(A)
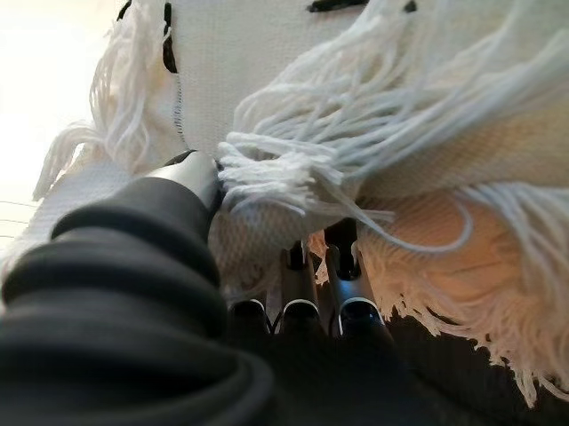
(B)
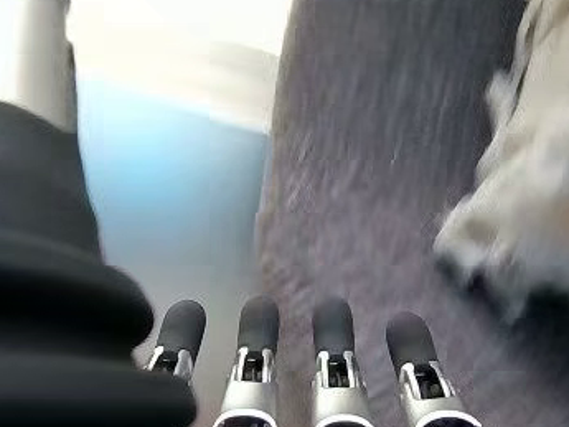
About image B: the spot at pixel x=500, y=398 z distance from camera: 27 centimetres
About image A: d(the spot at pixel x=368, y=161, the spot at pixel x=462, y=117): 3 centimetres
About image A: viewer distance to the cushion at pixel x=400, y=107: 9 centimetres
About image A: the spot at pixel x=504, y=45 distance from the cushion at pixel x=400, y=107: 3 centimetres
